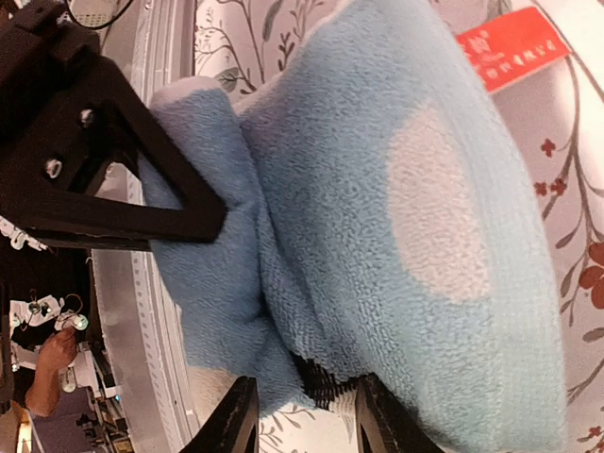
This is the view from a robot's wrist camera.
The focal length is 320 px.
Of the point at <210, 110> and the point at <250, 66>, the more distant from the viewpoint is the point at <250, 66>.
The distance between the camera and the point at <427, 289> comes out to 0.071 meters.
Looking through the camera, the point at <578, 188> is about 0.056 meters away.
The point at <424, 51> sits 0.072 meters from the camera.
